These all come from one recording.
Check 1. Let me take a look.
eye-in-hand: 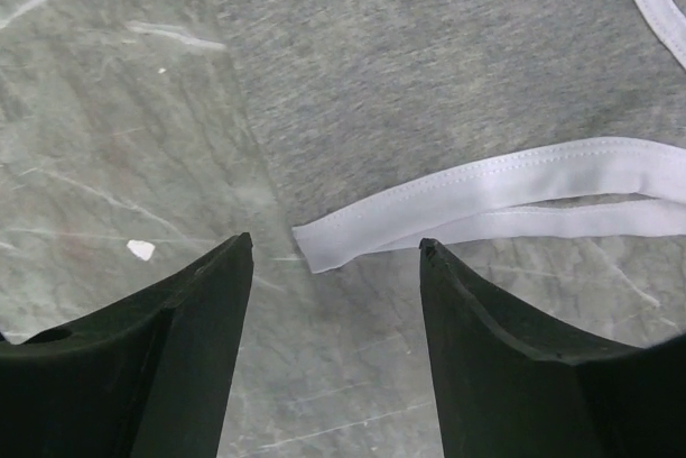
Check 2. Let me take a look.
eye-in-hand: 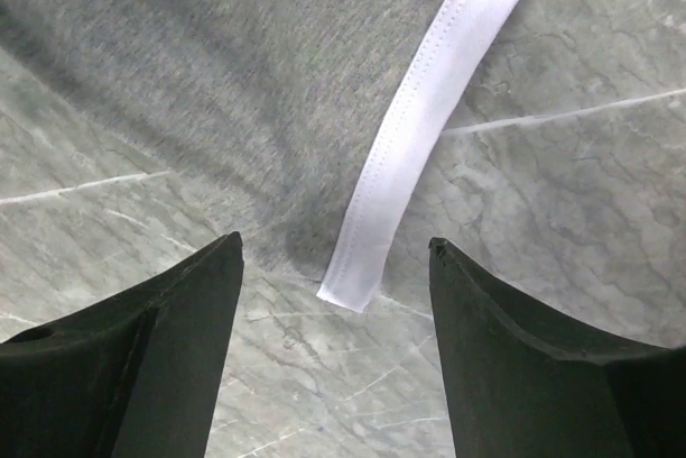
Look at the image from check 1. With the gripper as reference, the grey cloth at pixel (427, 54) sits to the right.
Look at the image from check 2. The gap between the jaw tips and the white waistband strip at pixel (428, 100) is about 6.0 cm.
